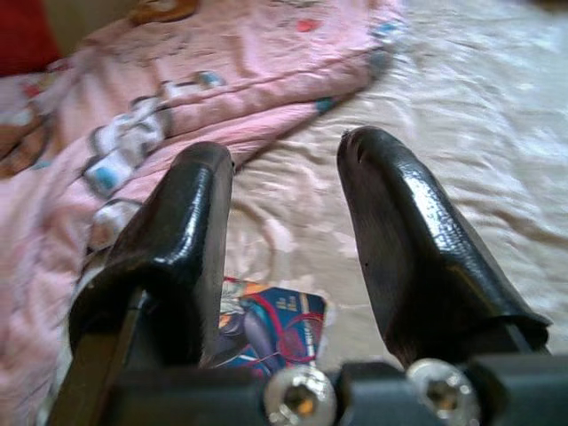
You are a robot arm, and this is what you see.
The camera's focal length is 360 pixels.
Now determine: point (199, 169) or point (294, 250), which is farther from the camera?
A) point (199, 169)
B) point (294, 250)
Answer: B)
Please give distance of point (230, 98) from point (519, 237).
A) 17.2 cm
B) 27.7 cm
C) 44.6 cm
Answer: C)
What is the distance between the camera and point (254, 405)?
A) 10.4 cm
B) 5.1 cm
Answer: B)
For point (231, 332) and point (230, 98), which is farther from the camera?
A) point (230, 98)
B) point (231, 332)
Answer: A)
